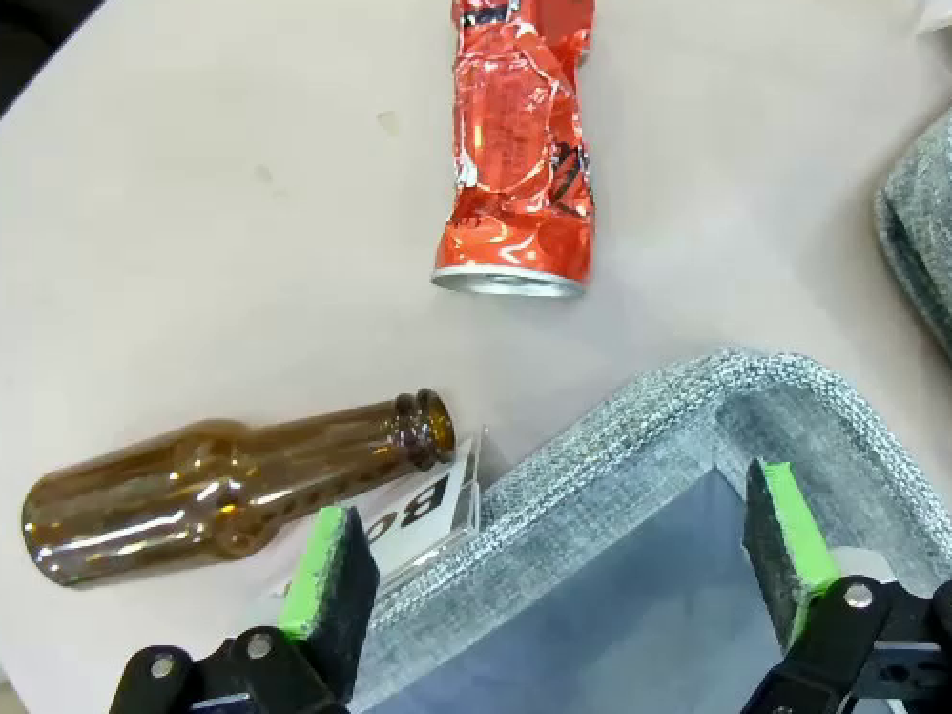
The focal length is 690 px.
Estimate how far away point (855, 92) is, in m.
0.24
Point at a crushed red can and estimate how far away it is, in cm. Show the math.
Position in the image: (517, 119)
Edge pixels: (452, 114), (580, 123)
Size in pixels = √((580 - 452)² + (123 - 114)²) = 128 px
Physical size ≈ 4.3 cm
Depth = focal length · physical size / size in pixels = 690 · 4.3 / 128 = 23.2 cm
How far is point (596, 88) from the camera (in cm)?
25.8
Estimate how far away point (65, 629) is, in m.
0.28
